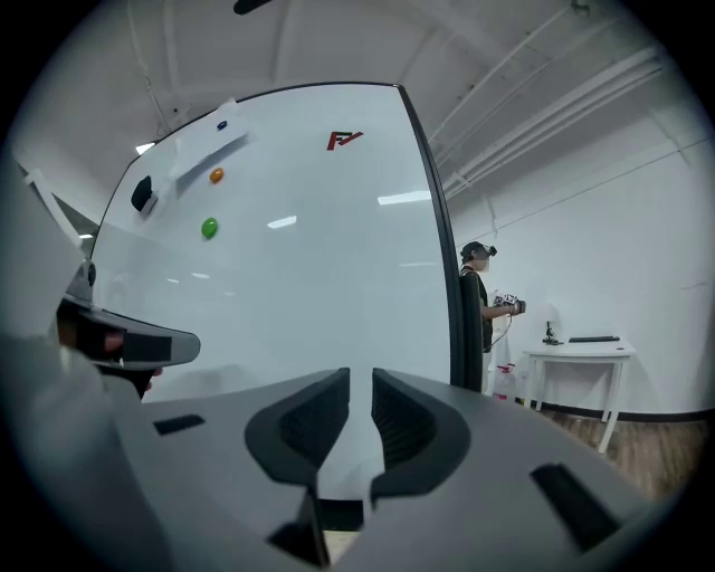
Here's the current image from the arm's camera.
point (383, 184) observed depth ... 22 cm
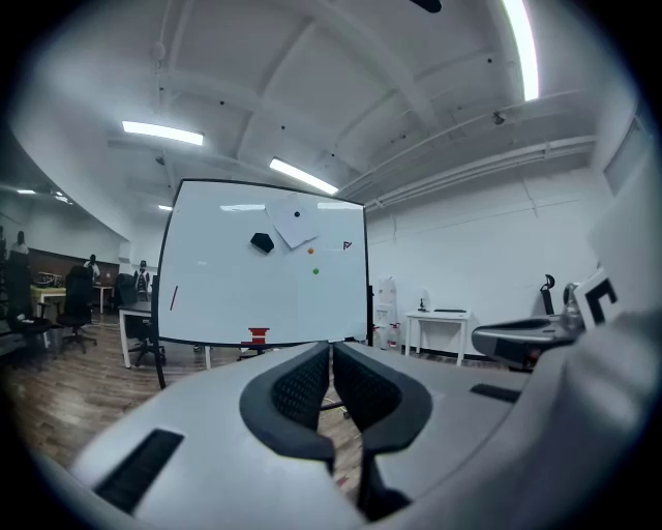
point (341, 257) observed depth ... 96 cm
